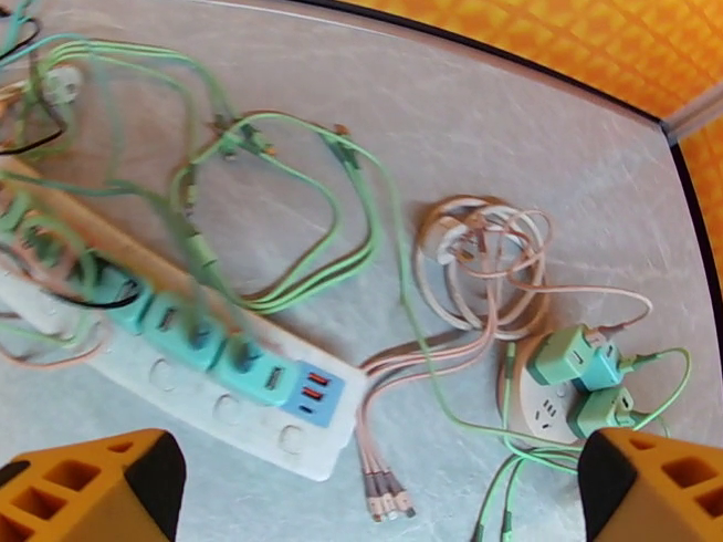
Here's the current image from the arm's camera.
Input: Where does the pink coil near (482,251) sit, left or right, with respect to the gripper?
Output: That's right.
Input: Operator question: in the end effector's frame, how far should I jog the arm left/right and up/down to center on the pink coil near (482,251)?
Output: Go 91 mm right and 117 mm down.
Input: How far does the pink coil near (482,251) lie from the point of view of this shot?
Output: It's about 393 mm away.
